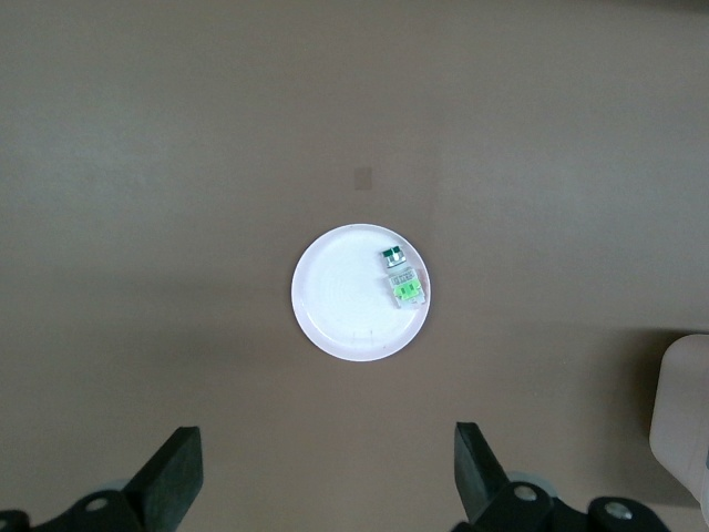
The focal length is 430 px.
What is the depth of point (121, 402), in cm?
60.3
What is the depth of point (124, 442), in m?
0.61
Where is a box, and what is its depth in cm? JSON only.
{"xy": [681, 410], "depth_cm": 53.4}
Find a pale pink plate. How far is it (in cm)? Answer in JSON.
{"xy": [345, 299], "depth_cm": 58.4}
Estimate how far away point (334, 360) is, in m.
0.60
